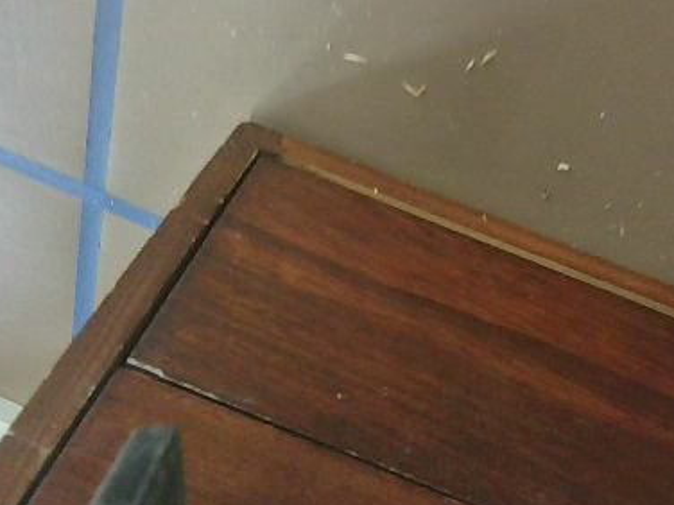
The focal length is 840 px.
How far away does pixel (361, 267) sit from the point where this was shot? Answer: 26.9 cm
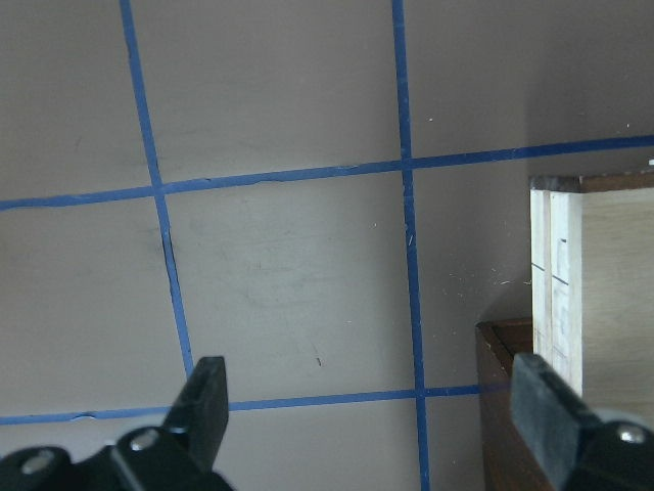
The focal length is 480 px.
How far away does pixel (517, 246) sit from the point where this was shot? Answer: 46.0 cm
